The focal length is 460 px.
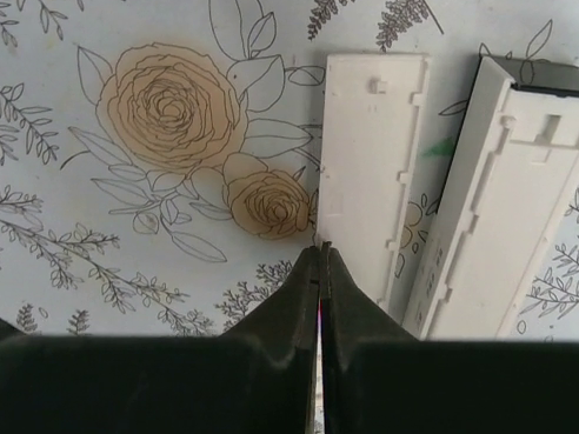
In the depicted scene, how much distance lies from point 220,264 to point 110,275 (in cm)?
4.0

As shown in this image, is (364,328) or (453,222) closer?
(364,328)

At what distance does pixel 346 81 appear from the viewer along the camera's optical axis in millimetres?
122

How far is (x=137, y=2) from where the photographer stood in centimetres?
11.7

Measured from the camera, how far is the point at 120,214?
0.155 meters

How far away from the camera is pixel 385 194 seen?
14.0cm

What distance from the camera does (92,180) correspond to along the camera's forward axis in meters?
0.148

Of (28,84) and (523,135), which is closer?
(523,135)

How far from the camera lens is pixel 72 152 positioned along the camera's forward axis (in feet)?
0.468

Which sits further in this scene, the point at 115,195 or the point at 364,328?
the point at 115,195

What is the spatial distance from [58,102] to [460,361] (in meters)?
0.134

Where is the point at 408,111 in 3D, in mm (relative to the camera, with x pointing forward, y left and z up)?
(126, -33, 30)

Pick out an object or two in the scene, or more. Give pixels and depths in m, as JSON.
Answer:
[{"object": "remote control", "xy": [513, 218], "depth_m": 0.120}, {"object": "pale cloth", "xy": [55, 264], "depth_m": 0.169}]

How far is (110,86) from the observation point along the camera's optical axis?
130 millimetres

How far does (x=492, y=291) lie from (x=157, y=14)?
4.78 inches

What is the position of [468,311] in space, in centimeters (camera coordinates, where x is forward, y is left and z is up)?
(14.1, -5.6, -2.9)

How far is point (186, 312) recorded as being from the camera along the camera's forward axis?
17.9cm
